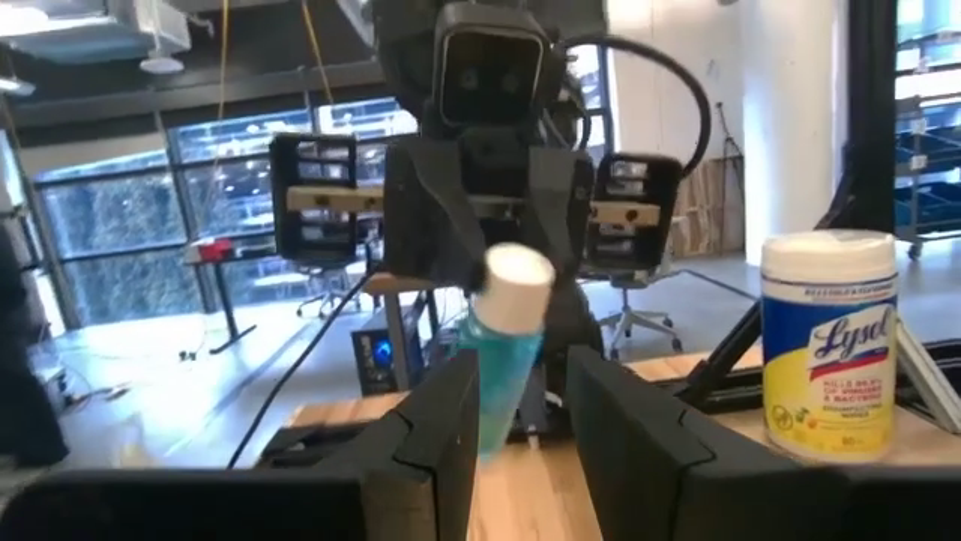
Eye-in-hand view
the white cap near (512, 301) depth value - 14.8 cm
